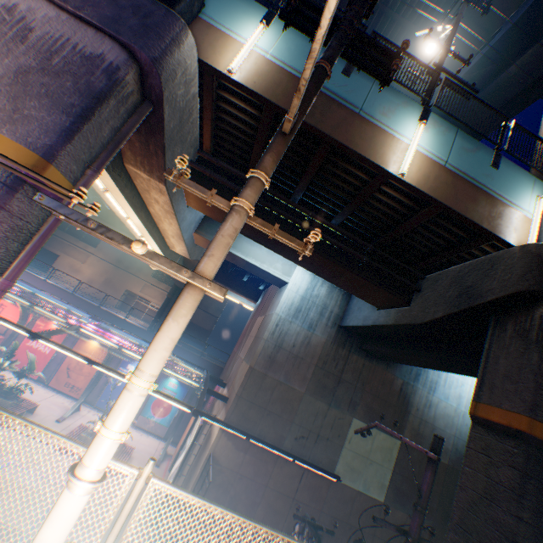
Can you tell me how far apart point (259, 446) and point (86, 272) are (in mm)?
42155

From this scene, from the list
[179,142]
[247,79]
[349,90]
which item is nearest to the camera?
[247,79]

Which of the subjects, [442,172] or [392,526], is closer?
[392,526]

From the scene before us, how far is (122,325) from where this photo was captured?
23859 mm

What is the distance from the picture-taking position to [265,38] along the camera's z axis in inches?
281

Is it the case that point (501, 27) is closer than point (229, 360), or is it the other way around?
point (501, 27)

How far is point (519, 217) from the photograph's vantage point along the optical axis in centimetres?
771

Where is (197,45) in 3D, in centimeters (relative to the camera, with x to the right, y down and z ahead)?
(-183, -558, 670)

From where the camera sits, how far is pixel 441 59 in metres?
9.21

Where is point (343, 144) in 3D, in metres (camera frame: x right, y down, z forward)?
(1.84, -3.26, 6.98)

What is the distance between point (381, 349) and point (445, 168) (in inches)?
342

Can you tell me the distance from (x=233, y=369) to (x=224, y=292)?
1738 centimetres

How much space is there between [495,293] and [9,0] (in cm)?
1250

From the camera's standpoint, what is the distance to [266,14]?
7262 millimetres

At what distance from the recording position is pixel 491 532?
541 cm

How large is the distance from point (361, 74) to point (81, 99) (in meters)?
6.95

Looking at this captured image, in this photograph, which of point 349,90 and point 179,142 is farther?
point 179,142

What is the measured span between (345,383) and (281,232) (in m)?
13.9

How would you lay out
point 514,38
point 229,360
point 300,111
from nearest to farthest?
point 300,111, point 514,38, point 229,360

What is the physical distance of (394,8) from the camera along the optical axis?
16906mm

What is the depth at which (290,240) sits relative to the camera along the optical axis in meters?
3.06

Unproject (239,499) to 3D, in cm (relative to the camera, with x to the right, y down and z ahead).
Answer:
(-147, 1055, 1258)

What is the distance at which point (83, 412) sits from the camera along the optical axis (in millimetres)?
20766
